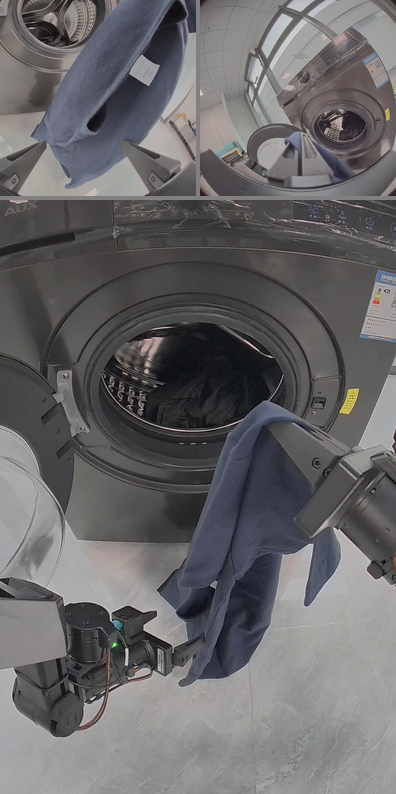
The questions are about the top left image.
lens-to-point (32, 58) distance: 7.0 inches
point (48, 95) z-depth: 11.9 inches
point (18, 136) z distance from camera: 7.6 inches
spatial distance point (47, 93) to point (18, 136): 8.9 inches
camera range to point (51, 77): 10.4 inches
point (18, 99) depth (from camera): 8.5 inches
